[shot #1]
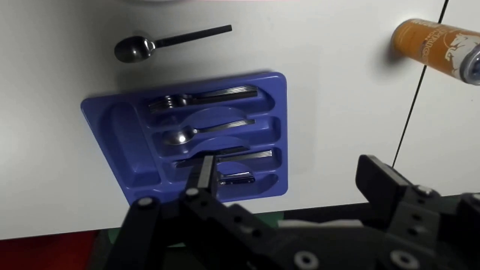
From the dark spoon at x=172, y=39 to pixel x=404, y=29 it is 0.373 m.
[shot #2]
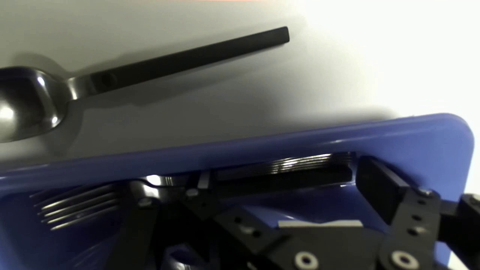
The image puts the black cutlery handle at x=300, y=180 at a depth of 0.167 m.
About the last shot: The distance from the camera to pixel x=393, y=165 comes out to 0.139 m.
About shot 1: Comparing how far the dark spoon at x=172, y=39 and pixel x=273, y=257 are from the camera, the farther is the dark spoon at x=172, y=39.
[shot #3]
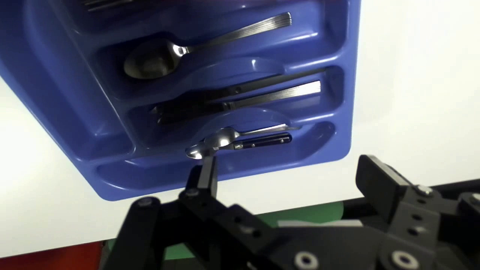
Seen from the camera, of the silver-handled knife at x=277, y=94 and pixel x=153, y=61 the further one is the silver-handled knife at x=277, y=94.
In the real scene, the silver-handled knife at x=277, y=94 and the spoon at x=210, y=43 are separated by 0.101 m, point to point.
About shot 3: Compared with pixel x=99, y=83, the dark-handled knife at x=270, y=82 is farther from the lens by 0.041 m.
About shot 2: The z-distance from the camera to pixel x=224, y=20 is 0.147 m.
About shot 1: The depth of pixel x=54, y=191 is 0.585 m.
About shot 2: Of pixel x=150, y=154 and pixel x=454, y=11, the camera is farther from pixel x=454, y=11.
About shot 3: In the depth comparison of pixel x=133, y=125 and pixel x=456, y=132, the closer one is pixel x=133, y=125.
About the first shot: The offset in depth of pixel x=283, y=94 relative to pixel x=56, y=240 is -0.328 m.
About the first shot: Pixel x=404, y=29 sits 0.411 m from the camera.
